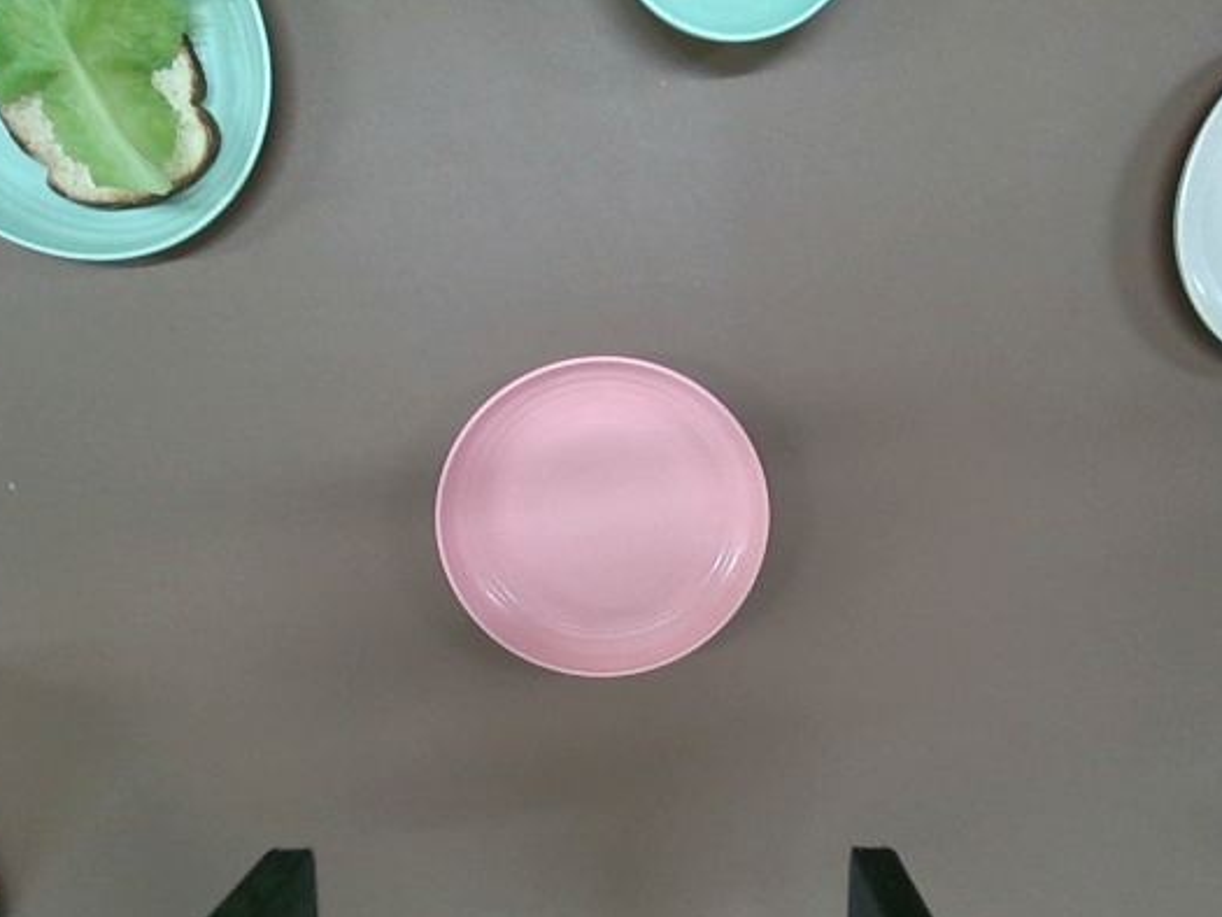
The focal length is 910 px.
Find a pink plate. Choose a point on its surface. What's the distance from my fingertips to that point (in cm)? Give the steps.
Where the fingertips would meet: at (586, 867), depth ≈ 16.4 cm
Pink plate: at (606, 517), depth ≈ 55.8 cm
Ahead = object depth - fingertip depth = 55.8 - 16.4 = 39.4 cm
Right of the fingertips ≈ -1.2 cm
Down from the fingertips ≈ -6.8 cm
Total distance = √(ahead² + right² + down²) = √(39.4² + (-1.2)² + (-6.8)²) = 40.0 cm
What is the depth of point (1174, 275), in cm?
54.2
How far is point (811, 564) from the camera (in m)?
0.58
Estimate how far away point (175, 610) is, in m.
0.56
